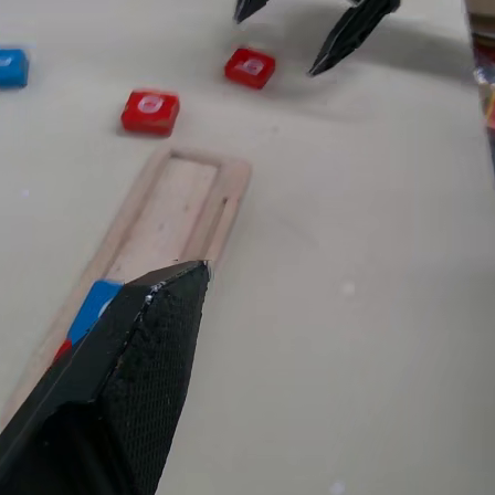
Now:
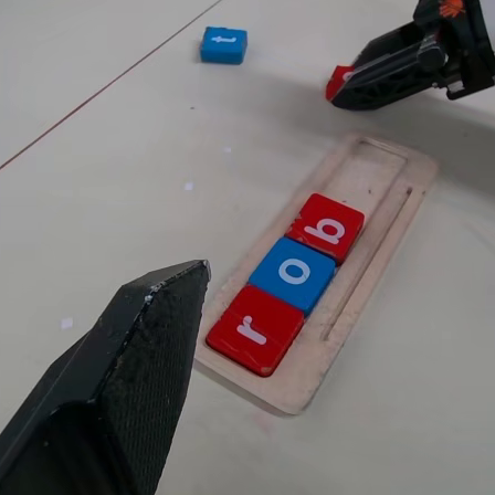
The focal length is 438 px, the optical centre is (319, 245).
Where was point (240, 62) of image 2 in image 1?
[23, 85]
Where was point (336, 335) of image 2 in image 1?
hidden
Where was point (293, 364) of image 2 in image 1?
hidden
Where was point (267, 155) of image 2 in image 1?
[71, 190]
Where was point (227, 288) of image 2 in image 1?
[45, 351]
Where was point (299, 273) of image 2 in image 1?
hidden
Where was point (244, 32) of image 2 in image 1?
[19, 51]
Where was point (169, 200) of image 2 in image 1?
out of view
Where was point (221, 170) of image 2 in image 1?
[20, 219]
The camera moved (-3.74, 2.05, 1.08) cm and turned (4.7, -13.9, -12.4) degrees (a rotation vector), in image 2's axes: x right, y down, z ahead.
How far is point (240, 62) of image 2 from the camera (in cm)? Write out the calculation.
Match in image 1: (23, 85)
Lens distortion: too large to triangulate
Estimated depth ≈ 29.7 cm
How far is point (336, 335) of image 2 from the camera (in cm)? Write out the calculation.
Match in image 1: hidden, so can't triangulate
Estimated depth ≈ 18.3 cm
